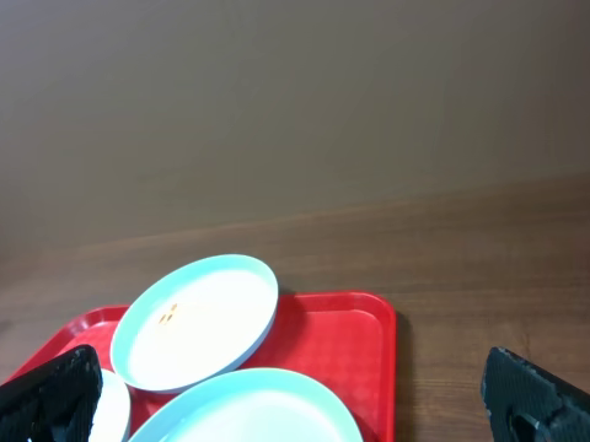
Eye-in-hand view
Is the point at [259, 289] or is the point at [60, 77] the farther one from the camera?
The point at [60, 77]
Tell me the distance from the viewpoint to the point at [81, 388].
Around 3.4 inches
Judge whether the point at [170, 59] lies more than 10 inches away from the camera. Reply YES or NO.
YES
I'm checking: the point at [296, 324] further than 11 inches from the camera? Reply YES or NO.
YES
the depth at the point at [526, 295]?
Around 14.2 inches
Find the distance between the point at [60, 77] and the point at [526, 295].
Around 28.3 inches
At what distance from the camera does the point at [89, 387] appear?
Around 3.5 inches
